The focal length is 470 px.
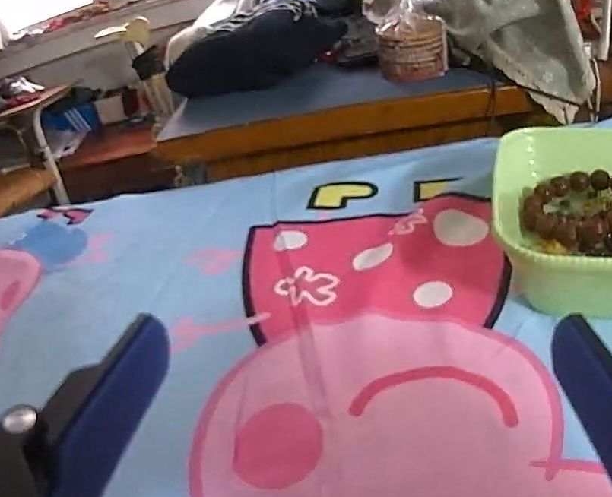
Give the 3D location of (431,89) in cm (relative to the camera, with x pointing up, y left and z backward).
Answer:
(16.9, -13.2, -46.5)

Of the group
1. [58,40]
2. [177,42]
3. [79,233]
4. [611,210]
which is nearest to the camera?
[611,210]

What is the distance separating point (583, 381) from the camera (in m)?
0.084

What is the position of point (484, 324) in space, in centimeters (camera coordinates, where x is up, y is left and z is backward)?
(-4.3, -9.6, -23.9)

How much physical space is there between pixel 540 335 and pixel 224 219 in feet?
0.874

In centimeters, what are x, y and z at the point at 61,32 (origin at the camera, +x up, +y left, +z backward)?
(85.2, 104.8, -160.5)

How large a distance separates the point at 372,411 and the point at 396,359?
3.5 centimetres

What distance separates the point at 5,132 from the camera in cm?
149.8

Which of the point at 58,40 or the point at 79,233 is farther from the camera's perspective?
the point at 58,40

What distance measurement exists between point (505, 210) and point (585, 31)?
1.403ft

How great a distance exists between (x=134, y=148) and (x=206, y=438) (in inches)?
58.61

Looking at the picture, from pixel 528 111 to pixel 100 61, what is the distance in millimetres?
1827

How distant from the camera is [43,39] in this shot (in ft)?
5.291

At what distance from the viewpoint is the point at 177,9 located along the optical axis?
62.48 inches

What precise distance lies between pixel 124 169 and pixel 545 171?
1.471m

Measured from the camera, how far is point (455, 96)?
452 millimetres

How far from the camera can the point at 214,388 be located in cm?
24.0

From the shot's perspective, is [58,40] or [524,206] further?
[58,40]

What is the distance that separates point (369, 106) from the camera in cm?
46.2

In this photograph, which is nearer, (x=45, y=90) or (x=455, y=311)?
(x=455, y=311)

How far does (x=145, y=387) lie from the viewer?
0.317 ft

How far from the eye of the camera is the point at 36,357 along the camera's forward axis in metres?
0.275

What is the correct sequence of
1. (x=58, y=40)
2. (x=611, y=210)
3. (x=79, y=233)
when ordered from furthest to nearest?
(x=58, y=40)
(x=79, y=233)
(x=611, y=210)
